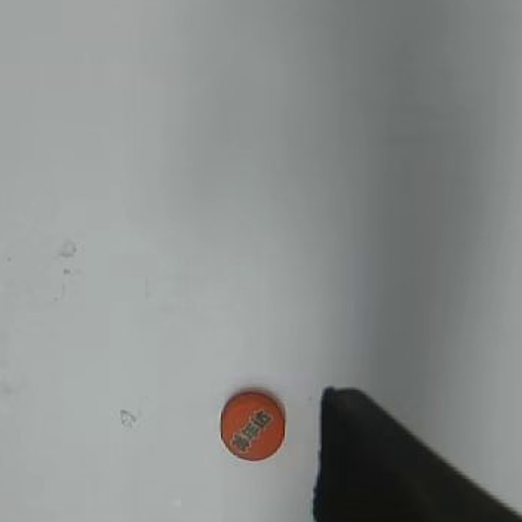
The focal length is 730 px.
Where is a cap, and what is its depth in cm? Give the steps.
Position in the image: (251, 421)
Edge pixels: (252, 389), (252, 460)
Apparent span = 460 - 389 = 71 px
Physical span ≈ 3.2 cm
Depth = focal length · physical span / apparent span = 730 · 3.2 / 71 = 32.9 cm
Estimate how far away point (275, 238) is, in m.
0.327
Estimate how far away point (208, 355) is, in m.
0.340
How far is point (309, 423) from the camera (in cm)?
33.8
